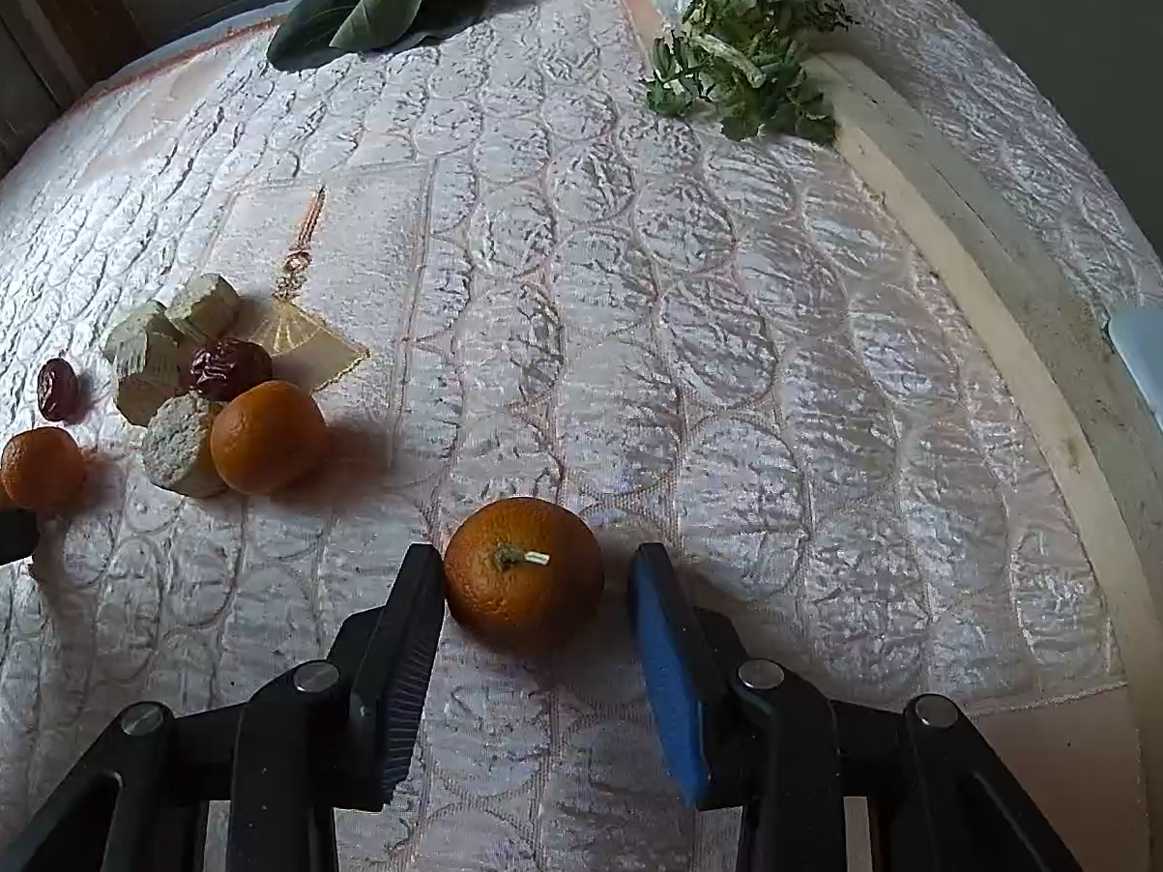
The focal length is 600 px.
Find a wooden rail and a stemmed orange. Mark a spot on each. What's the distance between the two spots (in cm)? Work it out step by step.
Wooden rail: pixel (1034, 356), depth ≈ 10.9 cm
Stemmed orange: pixel (524, 573), depth ≈ 10.6 cm
Gap across the image ≈ 13.6 cm
Depth gap = 10.9 - 10.6 = 0.3 cm
Straight-line distance = sqrt(gap across the image^2 + depth gap^2) = sqrt(13.6^2 + 0.3^2) = 13.6 cm
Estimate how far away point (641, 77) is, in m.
0.221
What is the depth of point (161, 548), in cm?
15.1
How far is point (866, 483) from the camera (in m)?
0.123
